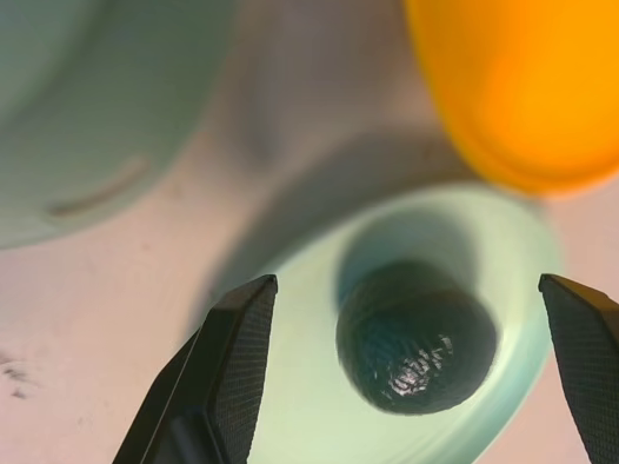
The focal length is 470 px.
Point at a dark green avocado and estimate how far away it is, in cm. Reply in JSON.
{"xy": [414, 342], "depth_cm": 16.6}
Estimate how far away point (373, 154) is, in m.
0.171
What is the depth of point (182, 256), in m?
0.155
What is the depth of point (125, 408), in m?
0.172
